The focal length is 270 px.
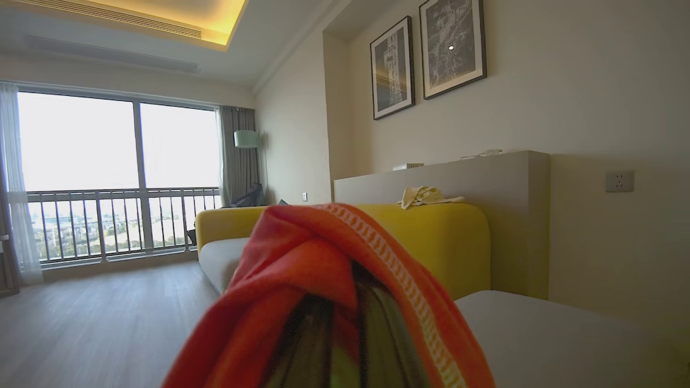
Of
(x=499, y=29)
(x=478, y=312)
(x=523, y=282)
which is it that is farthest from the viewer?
(x=499, y=29)

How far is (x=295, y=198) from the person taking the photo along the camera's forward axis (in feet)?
8.750

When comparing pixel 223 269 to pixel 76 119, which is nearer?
pixel 223 269

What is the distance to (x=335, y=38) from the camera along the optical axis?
224.9 centimetres

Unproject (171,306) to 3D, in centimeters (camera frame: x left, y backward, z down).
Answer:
(117.1, -178.6, 77.0)

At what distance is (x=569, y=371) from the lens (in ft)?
1.617

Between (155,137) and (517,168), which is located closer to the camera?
(517,168)

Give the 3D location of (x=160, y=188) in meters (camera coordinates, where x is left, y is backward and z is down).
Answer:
(2.157, -3.099, -0.059)

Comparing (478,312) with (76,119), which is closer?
(478,312)

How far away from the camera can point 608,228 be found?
980 millimetres

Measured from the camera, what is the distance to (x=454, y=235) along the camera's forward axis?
1004mm

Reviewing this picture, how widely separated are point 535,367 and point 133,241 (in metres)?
3.644

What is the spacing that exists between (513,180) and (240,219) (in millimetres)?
2270

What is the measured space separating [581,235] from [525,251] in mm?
267

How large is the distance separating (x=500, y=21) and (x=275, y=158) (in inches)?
92.42

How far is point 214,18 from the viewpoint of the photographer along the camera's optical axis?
2.468 metres

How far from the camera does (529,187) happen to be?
1.014m

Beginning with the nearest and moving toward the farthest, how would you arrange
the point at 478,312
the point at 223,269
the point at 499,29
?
the point at 478,312
the point at 499,29
the point at 223,269

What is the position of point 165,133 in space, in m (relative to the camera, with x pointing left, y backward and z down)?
(2.142, -3.157, -0.711)

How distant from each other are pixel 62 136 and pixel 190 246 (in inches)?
67.13

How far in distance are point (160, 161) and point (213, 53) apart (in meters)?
1.403

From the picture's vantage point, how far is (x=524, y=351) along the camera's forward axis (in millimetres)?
568

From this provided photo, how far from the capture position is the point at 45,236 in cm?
252.5
